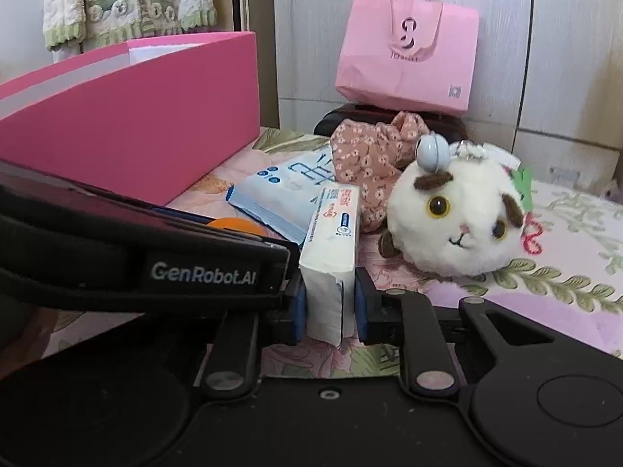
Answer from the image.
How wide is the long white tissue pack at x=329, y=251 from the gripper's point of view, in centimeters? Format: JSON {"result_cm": 2.0}
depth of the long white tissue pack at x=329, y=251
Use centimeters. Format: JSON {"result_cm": 13.3}
